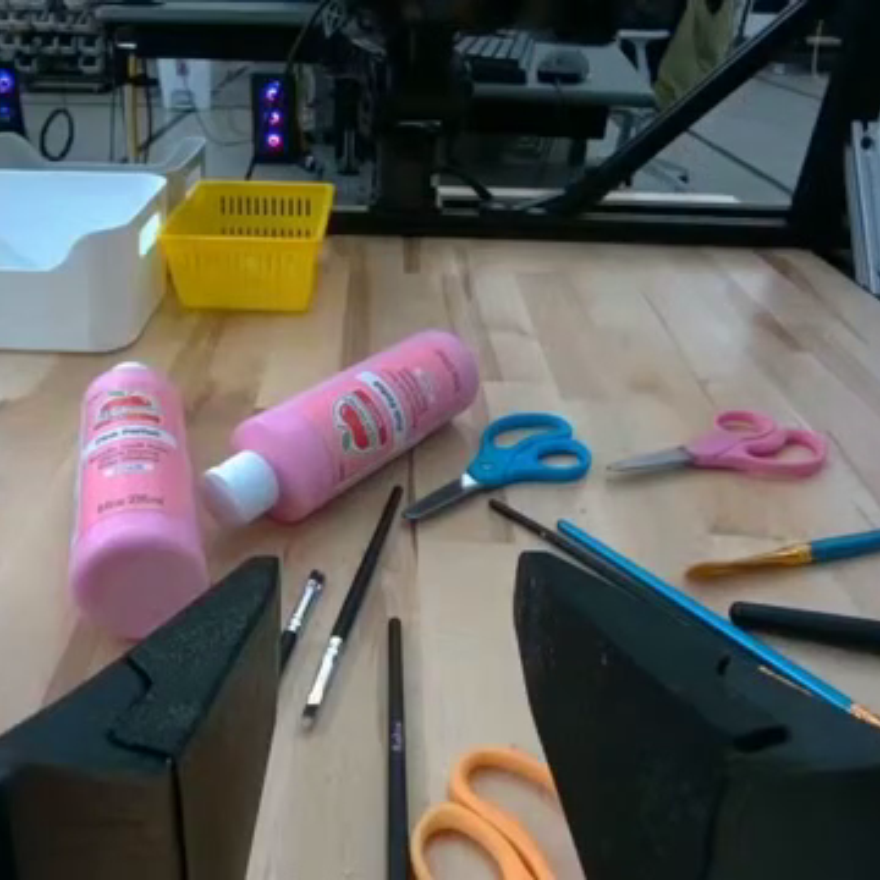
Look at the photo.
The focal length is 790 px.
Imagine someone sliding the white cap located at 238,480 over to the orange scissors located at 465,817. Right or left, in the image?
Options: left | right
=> right
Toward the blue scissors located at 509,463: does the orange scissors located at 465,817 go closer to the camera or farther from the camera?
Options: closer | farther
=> farther
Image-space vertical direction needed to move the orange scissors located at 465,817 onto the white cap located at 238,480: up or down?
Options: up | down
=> up
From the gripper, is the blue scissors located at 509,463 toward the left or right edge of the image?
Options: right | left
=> right
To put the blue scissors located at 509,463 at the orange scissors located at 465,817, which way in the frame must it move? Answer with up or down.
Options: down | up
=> down
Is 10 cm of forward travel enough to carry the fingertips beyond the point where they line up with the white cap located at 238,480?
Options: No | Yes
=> No
